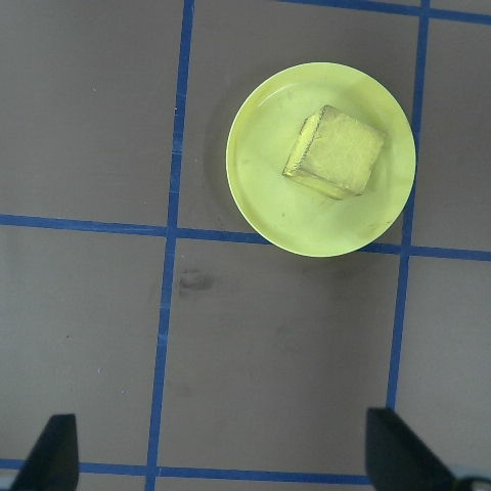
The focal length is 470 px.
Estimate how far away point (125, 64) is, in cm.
45.4
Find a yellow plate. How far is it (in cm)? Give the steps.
Pixel: (308, 224)
Edges: (320, 62), (320, 256)
Size in pixels = 256 - 62 = 194 px
Actual size ≈ 18.4 cm
Depth = focal length * actual size / size in pixels = 470 * 18.4 / 194 = 44.6 cm
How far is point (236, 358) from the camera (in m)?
0.472
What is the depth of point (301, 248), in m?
0.457
